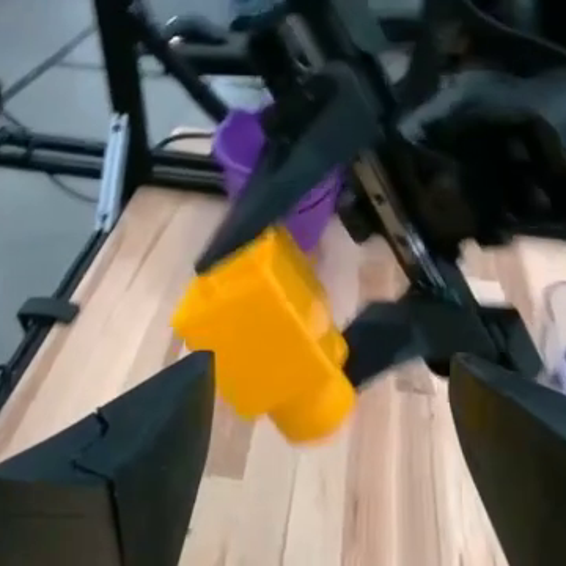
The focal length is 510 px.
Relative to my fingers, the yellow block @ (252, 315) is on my left.
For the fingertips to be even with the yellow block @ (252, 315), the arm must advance 27 mm.
